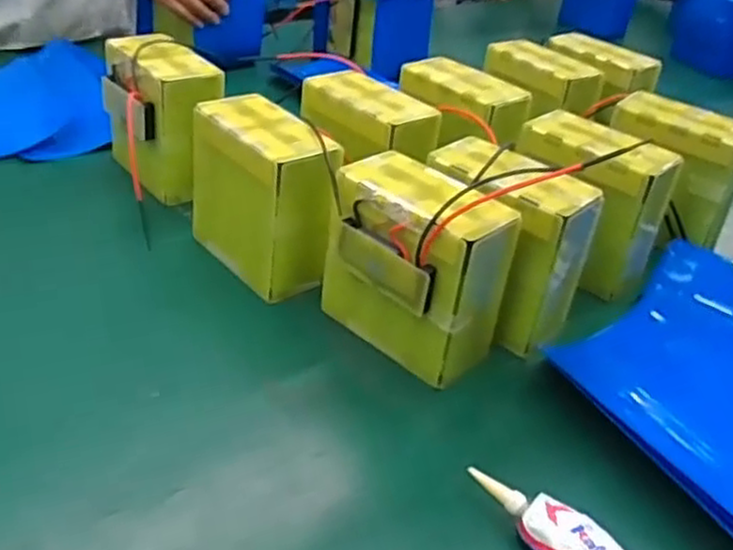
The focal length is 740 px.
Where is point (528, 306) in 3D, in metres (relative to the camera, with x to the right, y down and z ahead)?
(0.139, 0.026, 0.646)

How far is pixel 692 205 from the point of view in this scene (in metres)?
0.826

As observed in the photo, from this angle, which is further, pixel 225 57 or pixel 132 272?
pixel 225 57

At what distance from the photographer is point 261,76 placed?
1.228m

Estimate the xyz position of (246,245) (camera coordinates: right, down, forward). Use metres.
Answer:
(-0.111, -0.028, 0.676)

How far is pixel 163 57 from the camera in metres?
0.771

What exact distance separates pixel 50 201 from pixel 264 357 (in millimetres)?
359

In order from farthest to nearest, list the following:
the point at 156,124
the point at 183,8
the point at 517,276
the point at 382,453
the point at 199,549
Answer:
the point at 183,8 → the point at 156,124 → the point at 517,276 → the point at 382,453 → the point at 199,549

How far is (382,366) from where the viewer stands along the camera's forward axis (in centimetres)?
63.9

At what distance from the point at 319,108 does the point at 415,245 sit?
262mm

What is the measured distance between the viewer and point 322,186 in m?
0.634

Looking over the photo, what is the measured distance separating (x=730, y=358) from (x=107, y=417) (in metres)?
0.518

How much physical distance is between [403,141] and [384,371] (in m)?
0.229

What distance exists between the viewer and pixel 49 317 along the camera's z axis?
2.059ft

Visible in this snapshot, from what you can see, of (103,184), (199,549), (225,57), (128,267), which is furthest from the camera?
(225,57)

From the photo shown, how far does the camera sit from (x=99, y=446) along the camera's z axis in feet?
1.766

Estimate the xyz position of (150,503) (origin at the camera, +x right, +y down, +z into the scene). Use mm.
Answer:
(-144, 151, 501)

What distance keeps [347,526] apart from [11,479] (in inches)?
9.01

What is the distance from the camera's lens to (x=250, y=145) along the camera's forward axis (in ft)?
2.067

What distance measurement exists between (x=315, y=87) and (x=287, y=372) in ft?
1.036

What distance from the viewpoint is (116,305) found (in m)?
0.649

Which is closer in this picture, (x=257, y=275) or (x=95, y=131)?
(x=257, y=275)

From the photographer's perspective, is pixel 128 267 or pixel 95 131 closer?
pixel 128 267
